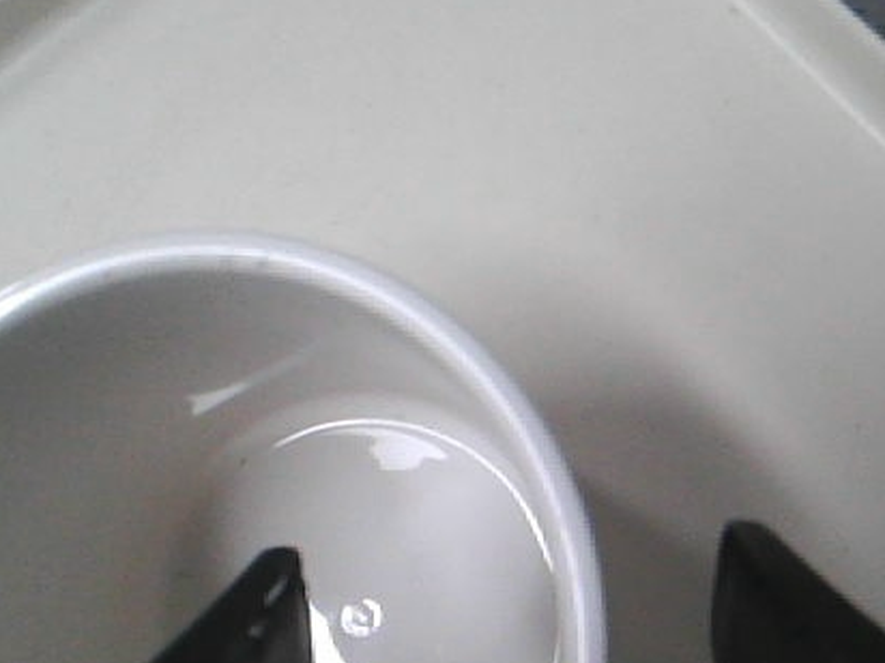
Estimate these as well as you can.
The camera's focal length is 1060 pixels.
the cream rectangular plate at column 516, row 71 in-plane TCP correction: 0.1 centimetres left, 4.3 centimetres up
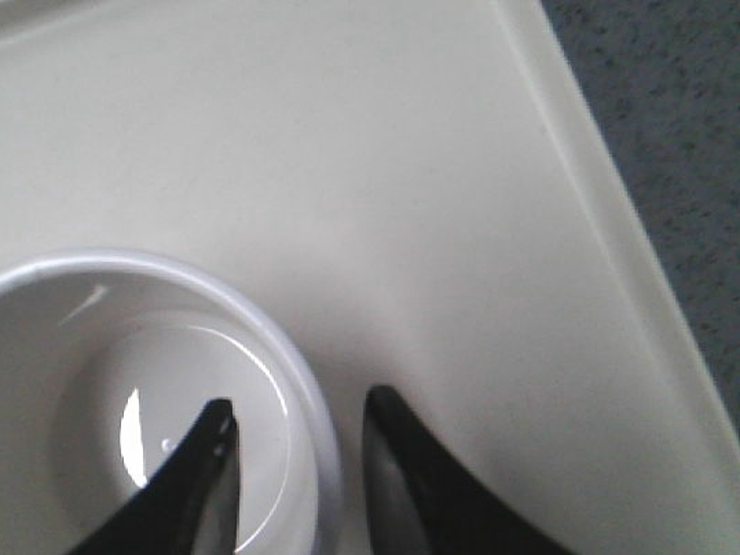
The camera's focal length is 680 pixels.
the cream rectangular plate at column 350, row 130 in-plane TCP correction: 1.5 centimetres right, 3.1 centimetres up
